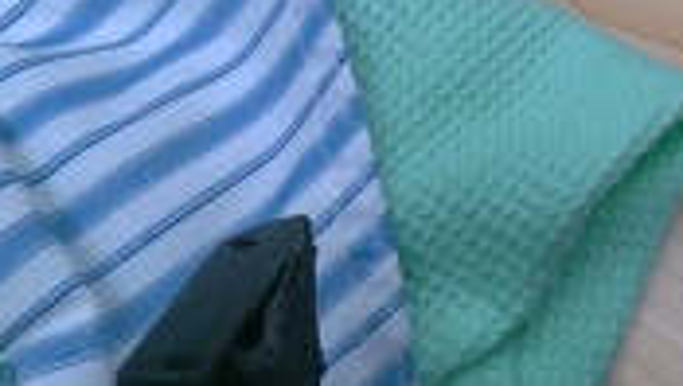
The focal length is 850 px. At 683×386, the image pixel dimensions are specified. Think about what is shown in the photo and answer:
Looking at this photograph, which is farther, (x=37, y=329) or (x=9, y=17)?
(x=9, y=17)

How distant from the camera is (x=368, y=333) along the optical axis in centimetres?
11.6

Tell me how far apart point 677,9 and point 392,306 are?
0.278ft

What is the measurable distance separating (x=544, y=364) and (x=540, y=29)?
0.053 m

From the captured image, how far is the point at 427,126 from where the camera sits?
0.127 metres

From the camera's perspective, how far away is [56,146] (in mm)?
129

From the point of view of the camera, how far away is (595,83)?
0.126 m

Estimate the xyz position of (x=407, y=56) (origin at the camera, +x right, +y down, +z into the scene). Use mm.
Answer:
(11, -21, 131)

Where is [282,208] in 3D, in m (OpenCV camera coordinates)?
(-0.008, 0.002, 0.126)

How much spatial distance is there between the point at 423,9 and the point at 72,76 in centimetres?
5.4

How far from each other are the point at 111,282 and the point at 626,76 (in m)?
0.081

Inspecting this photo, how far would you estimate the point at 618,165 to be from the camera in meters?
0.118

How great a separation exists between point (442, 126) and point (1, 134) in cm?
6.2

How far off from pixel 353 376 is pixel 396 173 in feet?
0.098

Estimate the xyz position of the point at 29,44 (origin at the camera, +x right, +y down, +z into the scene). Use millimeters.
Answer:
(-47, -23, 140)

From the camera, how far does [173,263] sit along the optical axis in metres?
0.125

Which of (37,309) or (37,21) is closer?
(37,309)

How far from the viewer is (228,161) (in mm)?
131

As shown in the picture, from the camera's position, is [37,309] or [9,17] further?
[9,17]

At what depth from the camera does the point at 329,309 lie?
4.65 inches

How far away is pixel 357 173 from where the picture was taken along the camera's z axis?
0.122 m
